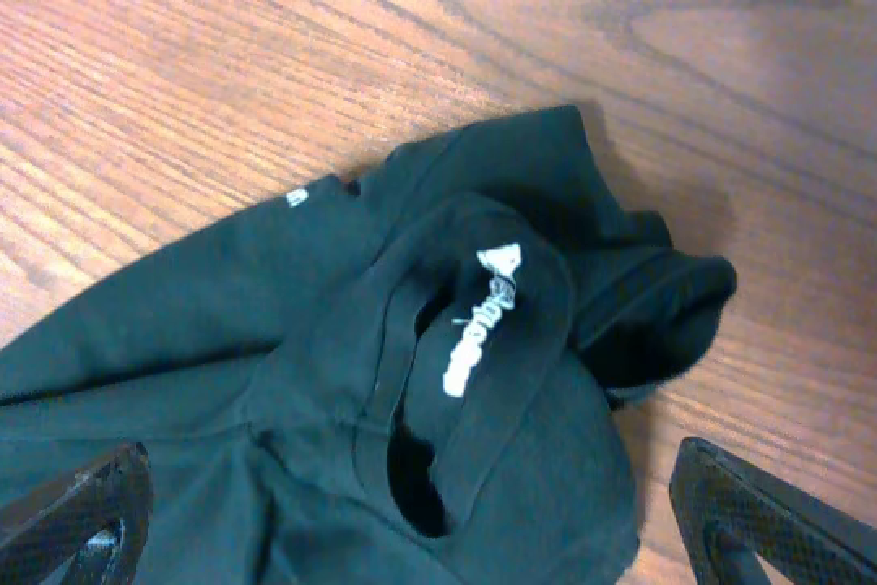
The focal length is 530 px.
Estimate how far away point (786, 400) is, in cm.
23.7
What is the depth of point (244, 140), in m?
0.280
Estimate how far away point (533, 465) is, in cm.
18.4
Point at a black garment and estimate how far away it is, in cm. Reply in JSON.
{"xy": [299, 356], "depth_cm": 21.9}
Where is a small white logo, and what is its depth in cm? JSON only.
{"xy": [501, 259], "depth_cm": 18.7}
